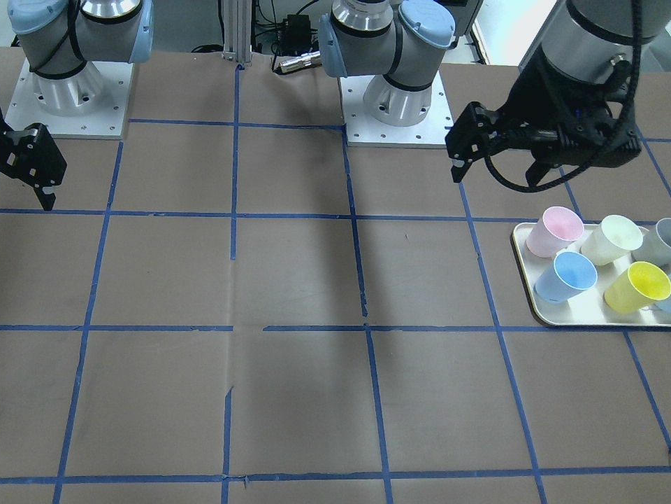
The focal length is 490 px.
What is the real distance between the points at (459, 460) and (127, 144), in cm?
87.0
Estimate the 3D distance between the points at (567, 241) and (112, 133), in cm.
94.0
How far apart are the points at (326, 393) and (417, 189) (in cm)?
48.4
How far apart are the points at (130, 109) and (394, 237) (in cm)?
64.5
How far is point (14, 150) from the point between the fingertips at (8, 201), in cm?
9.7
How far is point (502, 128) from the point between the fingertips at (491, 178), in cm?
9.8
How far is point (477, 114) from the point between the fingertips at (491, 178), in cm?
12.0
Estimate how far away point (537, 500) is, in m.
0.742
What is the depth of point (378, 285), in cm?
90.7
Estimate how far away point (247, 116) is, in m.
1.105
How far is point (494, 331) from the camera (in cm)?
87.1
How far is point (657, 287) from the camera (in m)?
0.865
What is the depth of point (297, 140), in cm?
108.0
